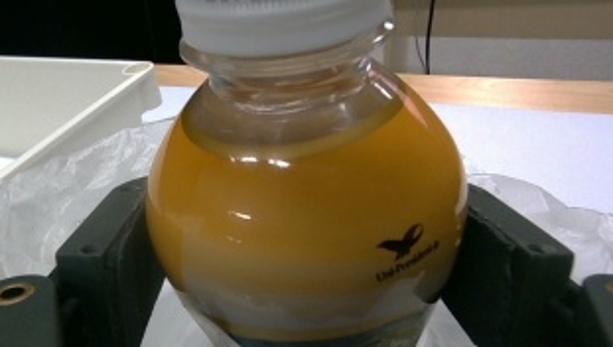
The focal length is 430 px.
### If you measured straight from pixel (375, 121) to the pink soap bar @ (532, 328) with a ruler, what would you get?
not in the image

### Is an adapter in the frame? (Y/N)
N

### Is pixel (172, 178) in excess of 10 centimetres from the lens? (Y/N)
N

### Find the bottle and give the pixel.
(302, 202)

